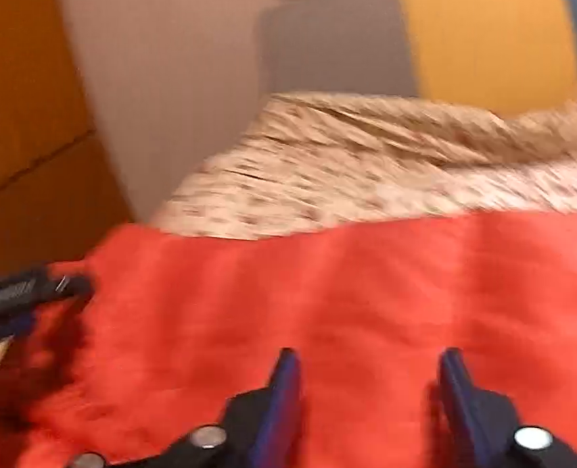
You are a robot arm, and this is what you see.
- Please report the distance between the lens and the point at column 225, row 0.
- About 1212 mm from the camera.
- Please report the distance between the lens and the point at column 567, row 145.
- About 691 mm from the camera.
- Please report the distance between the lens and the point at column 169, row 167.
- About 1630 mm from the camera.
- Please report the distance between the lens and the point at column 528, row 130.
- About 696 mm from the camera.
- Please report the distance between the lens and the point at column 304, row 210.
- About 623 mm from the camera.
- Please report the distance between the lens and the point at column 542, row 135.
- About 693 mm from the camera.
- Tell me the distance from the camera to the point at column 364, row 70.
- It's about 883 mm away.
